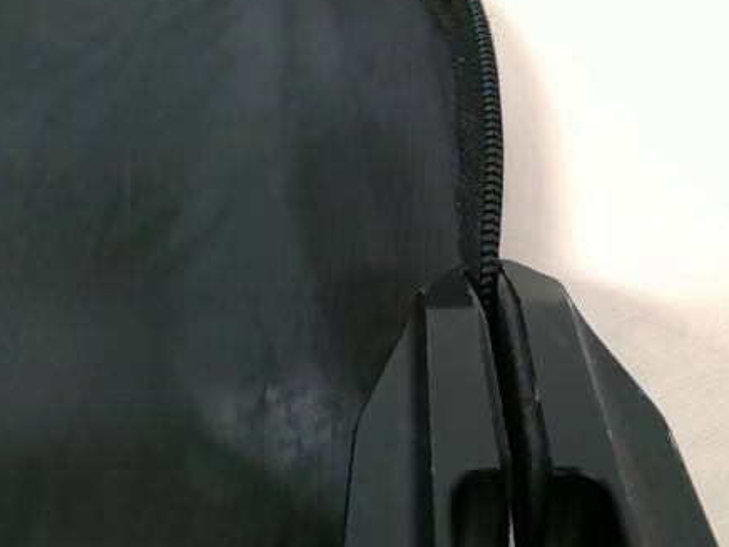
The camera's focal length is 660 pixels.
Which has the larger distance to the camera, pixel (403, 405) or pixel (244, 444)? pixel (244, 444)
Which has the larger distance to the camera, pixel (425, 363) or pixel (290, 263)? pixel (290, 263)
Which has the larger distance to the camera, pixel (37, 253) or pixel (584, 373)? pixel (37, 253)
What's the depth to pixel (507, 410)? (Unit: meters) Number only. 0.071
What's the as-the-crow-flies distance from pixel (244, 444) to pixel (37, 253)? (Unit: meters) Number only. 0.049
Give me the direct distance from pixel (290, 263) to pixel (425, 363). (Unit: meters) Number only. 0.042
